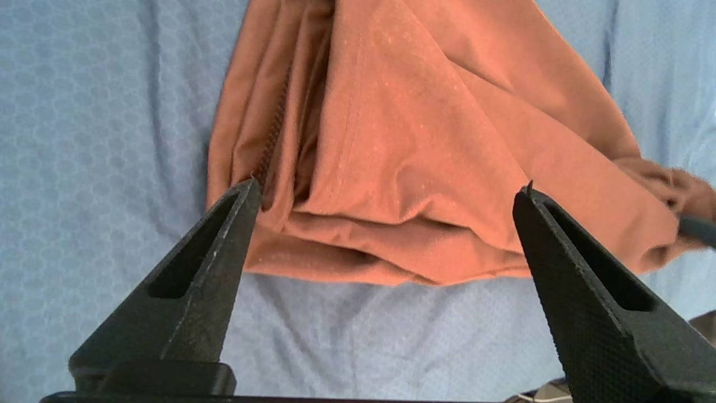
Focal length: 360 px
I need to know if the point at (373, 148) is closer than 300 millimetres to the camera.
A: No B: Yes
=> B
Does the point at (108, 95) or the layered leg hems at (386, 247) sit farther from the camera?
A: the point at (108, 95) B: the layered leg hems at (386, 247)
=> B
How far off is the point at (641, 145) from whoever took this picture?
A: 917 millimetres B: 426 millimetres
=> B
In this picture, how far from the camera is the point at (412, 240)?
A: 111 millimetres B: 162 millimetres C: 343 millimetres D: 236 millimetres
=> D
